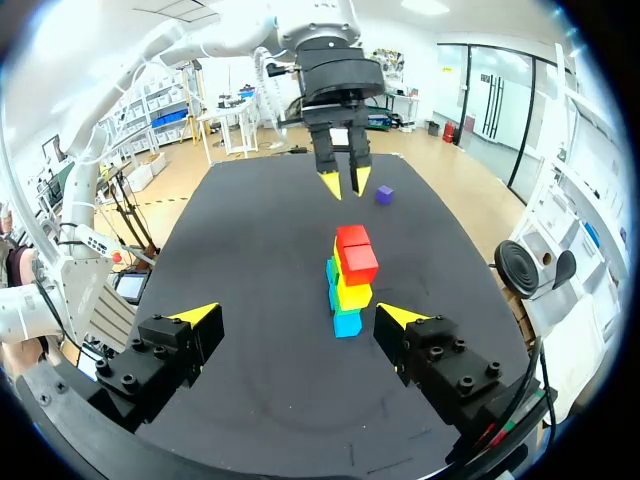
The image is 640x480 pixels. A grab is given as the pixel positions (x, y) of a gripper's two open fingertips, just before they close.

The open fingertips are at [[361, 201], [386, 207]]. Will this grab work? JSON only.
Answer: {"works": false, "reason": "misses"}

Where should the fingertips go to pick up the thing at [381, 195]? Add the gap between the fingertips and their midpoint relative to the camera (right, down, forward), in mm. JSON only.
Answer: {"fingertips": [[372, 194], [395, 200]], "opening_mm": 58, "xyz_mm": [184, -84, 478]}

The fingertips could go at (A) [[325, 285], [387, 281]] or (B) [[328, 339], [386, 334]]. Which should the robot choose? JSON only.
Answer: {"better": "A", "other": "misses"}

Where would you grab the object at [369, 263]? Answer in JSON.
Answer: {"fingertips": [[321, 247], [385, 284]]}

